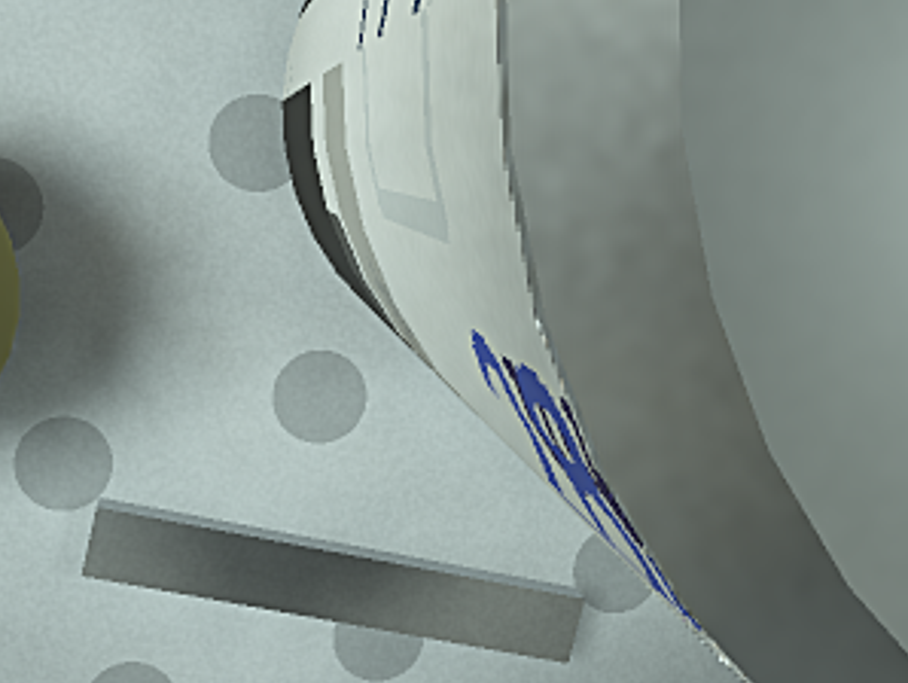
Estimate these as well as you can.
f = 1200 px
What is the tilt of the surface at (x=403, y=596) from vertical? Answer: 90°
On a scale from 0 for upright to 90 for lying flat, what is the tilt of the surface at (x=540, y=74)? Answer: 45°
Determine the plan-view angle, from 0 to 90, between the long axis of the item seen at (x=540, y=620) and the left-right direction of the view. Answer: 14°
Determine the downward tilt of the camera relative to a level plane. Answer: 75°
